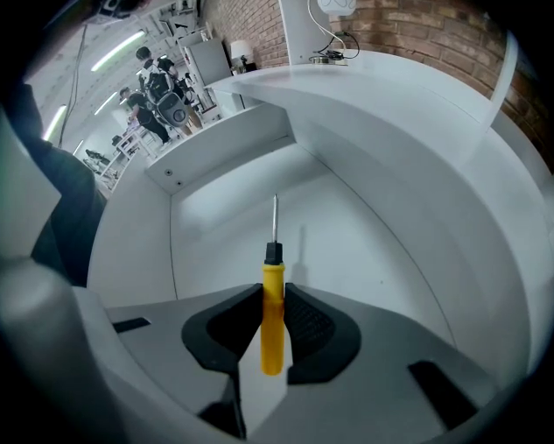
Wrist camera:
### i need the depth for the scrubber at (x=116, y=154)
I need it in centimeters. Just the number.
not found

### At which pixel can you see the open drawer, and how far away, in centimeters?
(x=225, y=234), 17.7 cm

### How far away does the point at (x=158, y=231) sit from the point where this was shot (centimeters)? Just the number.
17.6

